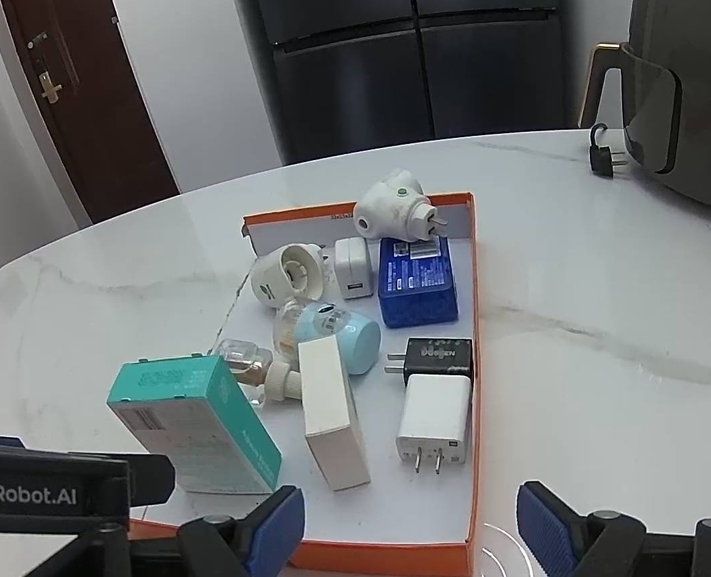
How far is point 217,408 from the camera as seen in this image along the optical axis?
0.249 m

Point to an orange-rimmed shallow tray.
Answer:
[477, 372]

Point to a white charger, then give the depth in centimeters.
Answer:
(435, 419), 28.7 centimeters

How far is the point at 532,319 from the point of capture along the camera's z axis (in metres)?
0.374

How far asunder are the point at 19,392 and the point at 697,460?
62.9 cm

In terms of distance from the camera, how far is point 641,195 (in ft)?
1.613

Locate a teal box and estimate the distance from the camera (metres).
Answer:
(192, 424), 0.255 metres

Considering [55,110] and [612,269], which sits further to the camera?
[55,110]

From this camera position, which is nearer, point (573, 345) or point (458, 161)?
point (573, 345)

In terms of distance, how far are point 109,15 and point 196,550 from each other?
2573mm

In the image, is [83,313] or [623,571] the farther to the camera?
[83,313]

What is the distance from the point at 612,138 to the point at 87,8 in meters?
2.397

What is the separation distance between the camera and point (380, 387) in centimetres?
34.9

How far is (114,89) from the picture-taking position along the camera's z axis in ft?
7.067

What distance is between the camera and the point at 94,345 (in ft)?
1.605

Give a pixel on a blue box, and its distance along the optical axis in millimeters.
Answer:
(416, 279), 384 millimeters

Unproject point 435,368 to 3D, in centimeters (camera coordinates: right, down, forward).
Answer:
(5.3, 5.2, 32.5)

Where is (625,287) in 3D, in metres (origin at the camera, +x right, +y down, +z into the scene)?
(0.225, -0.007, 0.380)

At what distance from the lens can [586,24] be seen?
1155 mm

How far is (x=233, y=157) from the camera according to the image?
146.9 cm

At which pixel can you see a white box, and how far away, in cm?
[332, 412], 26.6 cm

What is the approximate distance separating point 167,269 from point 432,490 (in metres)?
0.424
